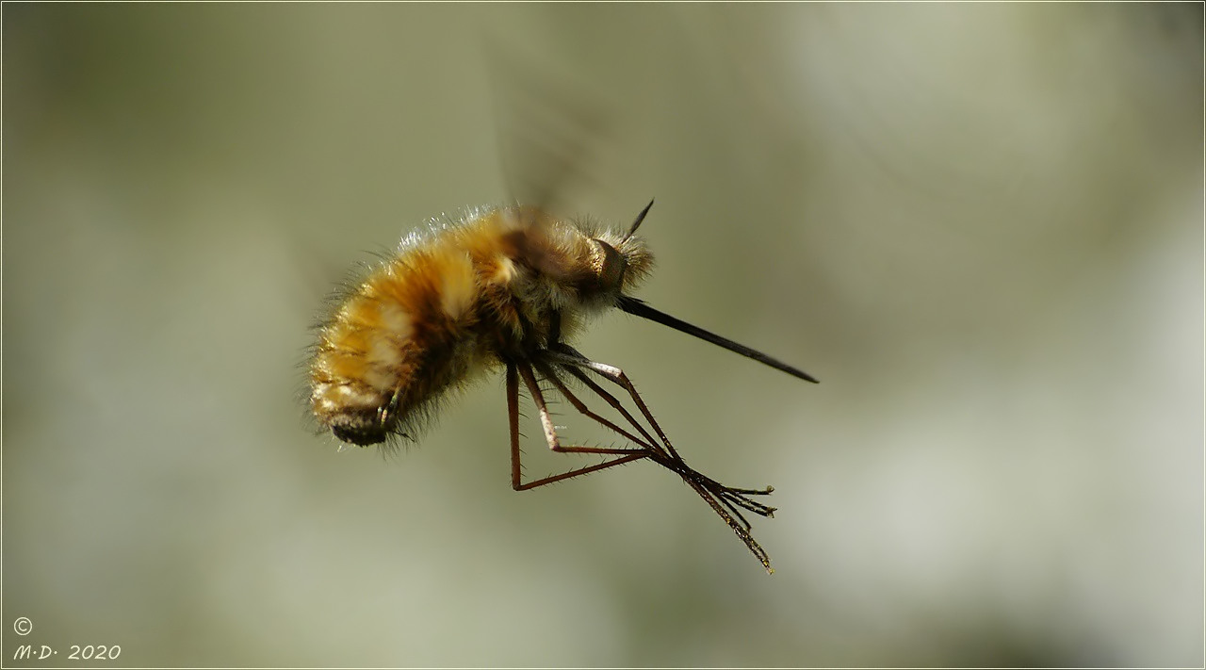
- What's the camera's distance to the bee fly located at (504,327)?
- 37 mm
